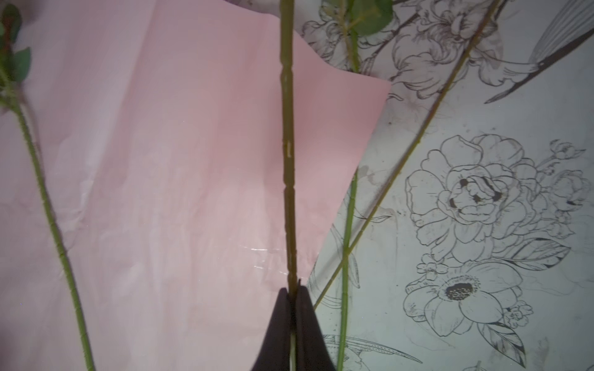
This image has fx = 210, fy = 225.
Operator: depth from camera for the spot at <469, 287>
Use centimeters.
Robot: Estimated at 19cm.
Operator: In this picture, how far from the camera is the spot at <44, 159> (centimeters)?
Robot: 25cm, roughly.
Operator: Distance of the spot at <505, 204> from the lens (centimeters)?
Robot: The spot at <505, 204> sits about 18cm away.
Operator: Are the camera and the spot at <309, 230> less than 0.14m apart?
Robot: No.
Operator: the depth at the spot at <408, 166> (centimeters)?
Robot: The camera is 19cm from the spot at <408, 166>.
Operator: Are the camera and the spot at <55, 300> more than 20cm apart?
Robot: Yes.
